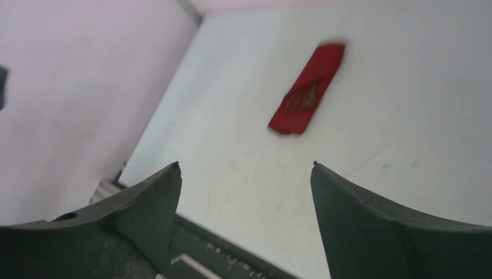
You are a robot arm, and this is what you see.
<question>Where does the red napkin located at (289, 122) sit laterally compared with the fingertips, in mm?</question>
<answer>Right 99 mm.</answer>
<question>remaining gripper advance to the red napkin located at (289, 122), in mm?</question>
<answer>About 315 mm.</answer>
